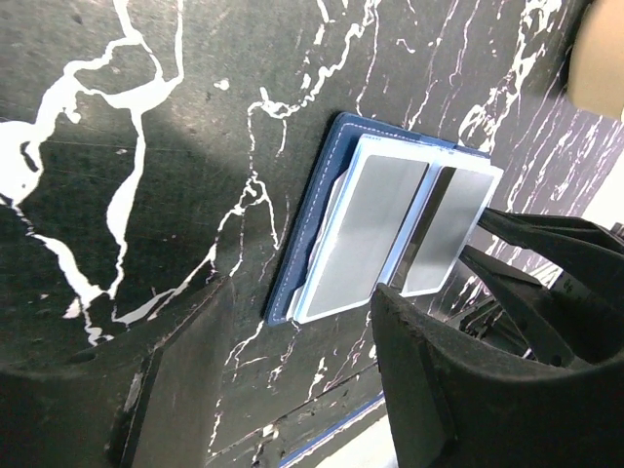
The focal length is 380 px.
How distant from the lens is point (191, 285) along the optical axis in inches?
5.69

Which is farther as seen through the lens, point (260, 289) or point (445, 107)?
point (445, 107)

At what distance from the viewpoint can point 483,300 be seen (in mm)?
471

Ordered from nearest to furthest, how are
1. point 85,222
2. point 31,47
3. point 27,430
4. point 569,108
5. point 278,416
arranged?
point 27,430
point 31,47
point 85,222
point 278,416
point 569,108

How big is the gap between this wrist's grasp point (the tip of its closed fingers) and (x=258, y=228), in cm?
2.8

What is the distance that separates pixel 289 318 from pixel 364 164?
0.278 feet

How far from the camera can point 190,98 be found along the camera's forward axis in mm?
108

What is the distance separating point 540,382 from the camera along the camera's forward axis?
0.143 feet

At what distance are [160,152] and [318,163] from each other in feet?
0.21

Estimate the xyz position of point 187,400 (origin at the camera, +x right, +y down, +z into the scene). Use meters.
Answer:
(-0.029, 0.041, 0.094)

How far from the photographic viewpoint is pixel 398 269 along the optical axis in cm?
22.5

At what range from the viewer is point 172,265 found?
0.439ft

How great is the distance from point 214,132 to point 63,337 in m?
0.08

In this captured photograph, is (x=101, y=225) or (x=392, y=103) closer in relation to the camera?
(x=101, y=225)

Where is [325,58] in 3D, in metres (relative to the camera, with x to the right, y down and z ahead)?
(0.007, -0.061, 0.131)

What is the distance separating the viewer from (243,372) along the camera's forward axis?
199 millimetres

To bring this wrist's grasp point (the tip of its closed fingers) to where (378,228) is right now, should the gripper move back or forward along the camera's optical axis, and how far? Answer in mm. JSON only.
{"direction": "forward", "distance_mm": 41}

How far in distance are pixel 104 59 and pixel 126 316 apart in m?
0.08

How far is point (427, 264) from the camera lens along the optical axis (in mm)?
243

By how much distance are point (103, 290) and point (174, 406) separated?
54mm

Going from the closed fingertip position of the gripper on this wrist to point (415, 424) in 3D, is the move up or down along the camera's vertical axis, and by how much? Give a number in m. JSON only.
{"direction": "down", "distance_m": 0.024}

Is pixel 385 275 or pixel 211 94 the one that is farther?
pixel 385 275

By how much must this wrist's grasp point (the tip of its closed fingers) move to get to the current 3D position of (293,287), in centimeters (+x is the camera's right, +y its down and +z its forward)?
(-0.3, 0.5, 3.1)

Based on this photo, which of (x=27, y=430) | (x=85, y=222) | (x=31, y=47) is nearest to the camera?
(x=27, y=430)

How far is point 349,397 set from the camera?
0.33m

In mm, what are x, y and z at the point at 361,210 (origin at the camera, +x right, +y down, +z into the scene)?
(25, -12, 174)

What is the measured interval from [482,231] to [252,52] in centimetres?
28.4
